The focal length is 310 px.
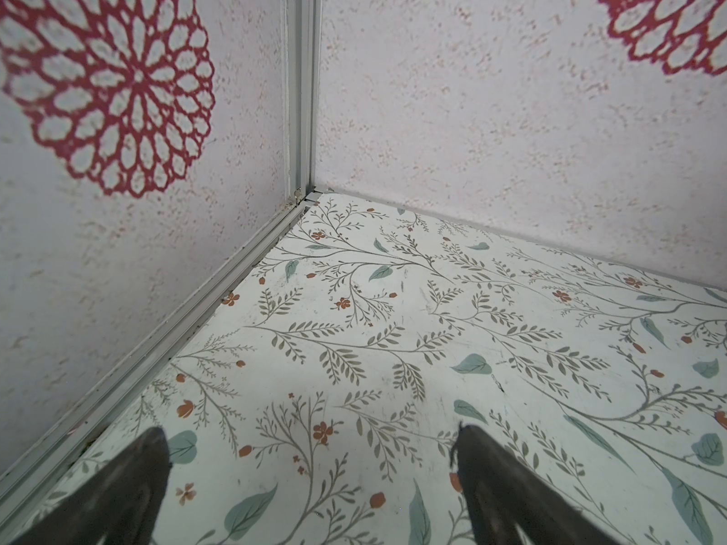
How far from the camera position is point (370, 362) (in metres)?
0.249

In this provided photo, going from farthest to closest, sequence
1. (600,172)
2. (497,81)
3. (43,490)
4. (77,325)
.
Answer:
(600,172)
(497,81)
(77,325)
(43,490)

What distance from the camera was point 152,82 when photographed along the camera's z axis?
0.218m

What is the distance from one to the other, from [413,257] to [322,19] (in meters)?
0.300

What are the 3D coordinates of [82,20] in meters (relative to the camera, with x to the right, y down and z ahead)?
(-0.174, -0.148, 0.164)

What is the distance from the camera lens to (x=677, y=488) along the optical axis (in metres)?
0.220

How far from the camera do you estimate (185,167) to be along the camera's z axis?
0.270 metres

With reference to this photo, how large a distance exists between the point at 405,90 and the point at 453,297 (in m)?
0.254

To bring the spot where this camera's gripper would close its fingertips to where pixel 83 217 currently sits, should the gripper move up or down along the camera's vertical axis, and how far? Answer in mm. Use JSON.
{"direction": "up", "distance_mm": 88}

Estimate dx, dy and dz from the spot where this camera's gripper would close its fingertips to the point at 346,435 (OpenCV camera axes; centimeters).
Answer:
(0.2, 5.1, 11.1)

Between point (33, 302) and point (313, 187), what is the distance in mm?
388

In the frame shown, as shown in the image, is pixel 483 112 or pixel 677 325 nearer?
pixel 677 325

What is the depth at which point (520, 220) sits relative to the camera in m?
0.446

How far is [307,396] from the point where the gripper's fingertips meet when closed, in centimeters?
13.4

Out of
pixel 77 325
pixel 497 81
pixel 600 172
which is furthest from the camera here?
pixel 600 172

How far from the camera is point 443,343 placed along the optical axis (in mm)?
274

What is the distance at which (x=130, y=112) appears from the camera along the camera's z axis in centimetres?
20.7

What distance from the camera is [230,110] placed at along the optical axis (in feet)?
1.014

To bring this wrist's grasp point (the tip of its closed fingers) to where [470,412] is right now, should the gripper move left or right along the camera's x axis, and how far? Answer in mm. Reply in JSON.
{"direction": "right", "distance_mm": 90}

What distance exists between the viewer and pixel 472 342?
0.916 feet

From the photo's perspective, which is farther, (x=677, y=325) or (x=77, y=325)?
(x=677, y=325)

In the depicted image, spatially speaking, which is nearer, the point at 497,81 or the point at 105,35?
the point at 105,35

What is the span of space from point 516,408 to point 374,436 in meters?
0.108

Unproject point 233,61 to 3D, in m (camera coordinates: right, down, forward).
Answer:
(-0.134, -0.204, 0.296)

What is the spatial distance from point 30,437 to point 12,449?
0.035 ft

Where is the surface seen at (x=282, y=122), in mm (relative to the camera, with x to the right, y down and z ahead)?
(-116, -197, 414)

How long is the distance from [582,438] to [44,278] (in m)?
0.382
